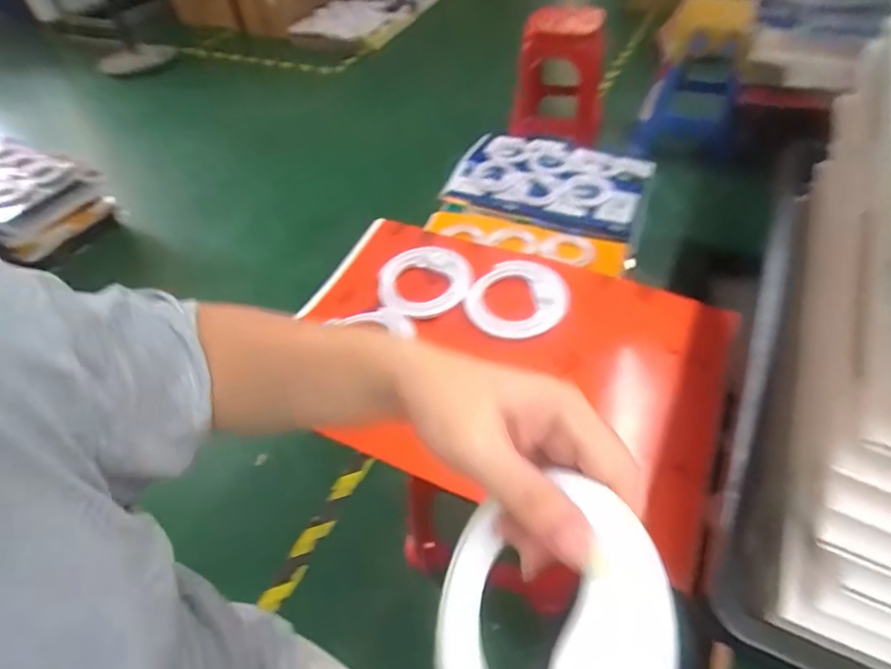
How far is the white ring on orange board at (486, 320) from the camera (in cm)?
70.8
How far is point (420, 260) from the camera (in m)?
0.753
